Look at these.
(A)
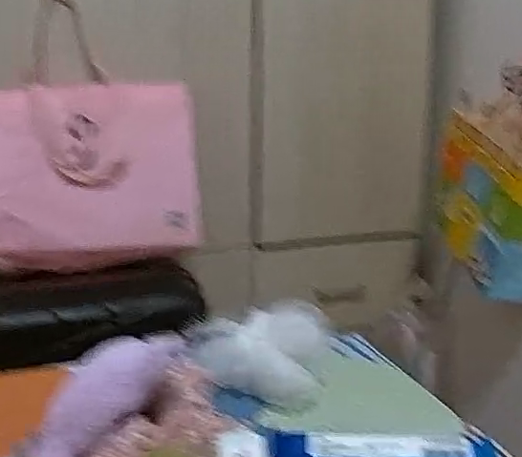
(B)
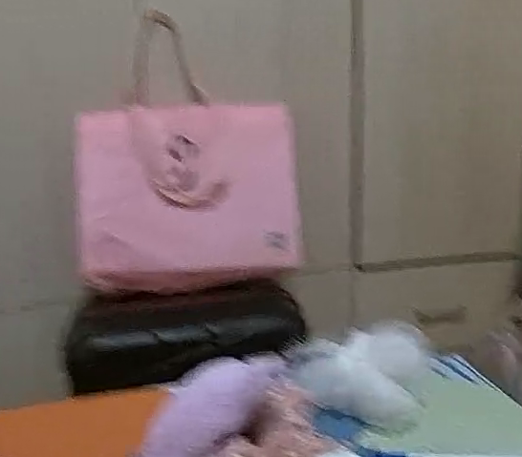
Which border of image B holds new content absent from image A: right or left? left
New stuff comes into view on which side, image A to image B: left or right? left
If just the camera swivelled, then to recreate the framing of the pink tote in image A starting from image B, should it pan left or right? right
